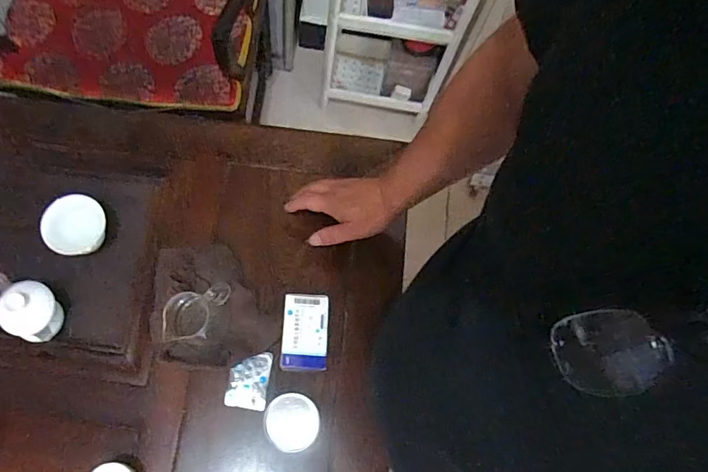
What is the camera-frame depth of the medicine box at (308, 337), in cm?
69.5
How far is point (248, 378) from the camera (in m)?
0.67
